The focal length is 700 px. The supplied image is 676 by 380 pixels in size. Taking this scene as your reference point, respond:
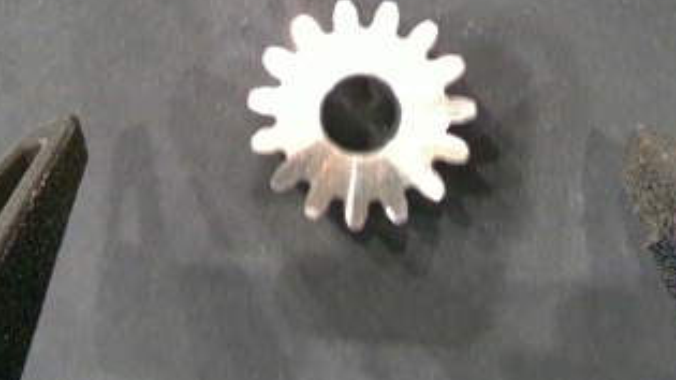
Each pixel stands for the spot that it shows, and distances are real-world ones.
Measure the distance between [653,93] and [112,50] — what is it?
119mm

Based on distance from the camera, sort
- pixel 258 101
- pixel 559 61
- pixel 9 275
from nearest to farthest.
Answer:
pixel 9 275
pixel 258 101
pixel 559 61

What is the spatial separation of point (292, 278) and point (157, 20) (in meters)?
0.065

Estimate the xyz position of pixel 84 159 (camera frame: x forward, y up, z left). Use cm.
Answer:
(12.6, 0.6, 4.7)

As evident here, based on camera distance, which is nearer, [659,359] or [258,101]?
[258,101]

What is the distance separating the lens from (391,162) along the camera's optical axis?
0.433 feet

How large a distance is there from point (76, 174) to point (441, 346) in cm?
8.9

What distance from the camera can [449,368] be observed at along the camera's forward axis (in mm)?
162

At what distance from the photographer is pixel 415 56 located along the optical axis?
0.129m

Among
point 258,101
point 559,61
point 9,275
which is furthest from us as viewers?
point 559,61

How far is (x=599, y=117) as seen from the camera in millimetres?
155

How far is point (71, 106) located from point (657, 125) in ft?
0.426

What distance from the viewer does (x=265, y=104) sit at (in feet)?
0.431

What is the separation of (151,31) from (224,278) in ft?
0.190

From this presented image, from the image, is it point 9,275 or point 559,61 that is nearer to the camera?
point 9,275

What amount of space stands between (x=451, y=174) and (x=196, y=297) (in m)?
0.064

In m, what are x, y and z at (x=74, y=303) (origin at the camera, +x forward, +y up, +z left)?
(0.160, -0.026, 0.062)

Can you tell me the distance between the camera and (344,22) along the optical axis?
12.9cm

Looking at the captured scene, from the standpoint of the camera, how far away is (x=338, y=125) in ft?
0.482

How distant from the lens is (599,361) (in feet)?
0.531

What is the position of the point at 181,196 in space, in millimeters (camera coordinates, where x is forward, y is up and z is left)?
(156, -1, 36)

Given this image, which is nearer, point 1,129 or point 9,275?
point 9,275

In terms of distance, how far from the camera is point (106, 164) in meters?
0.155
